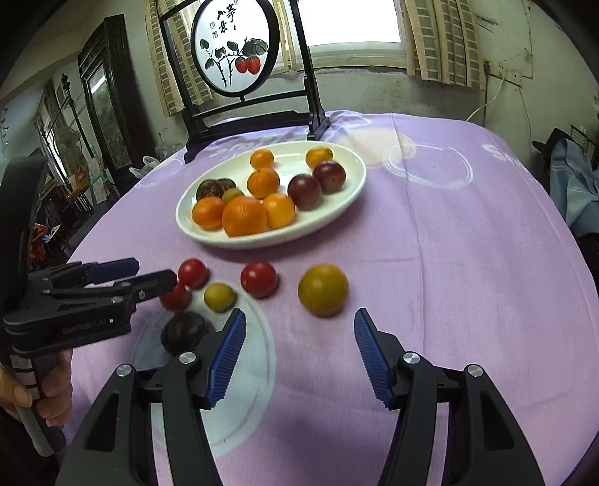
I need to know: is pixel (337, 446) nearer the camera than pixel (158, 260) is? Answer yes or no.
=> Yes.
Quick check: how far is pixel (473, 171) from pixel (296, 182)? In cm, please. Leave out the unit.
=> 27.8
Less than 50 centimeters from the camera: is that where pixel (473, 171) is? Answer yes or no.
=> Yes.
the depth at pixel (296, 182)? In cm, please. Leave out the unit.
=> 24.6
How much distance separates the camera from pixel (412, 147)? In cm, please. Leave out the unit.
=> 33.4
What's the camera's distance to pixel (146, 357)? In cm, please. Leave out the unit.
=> 17.1
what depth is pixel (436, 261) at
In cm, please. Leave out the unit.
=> 18.9
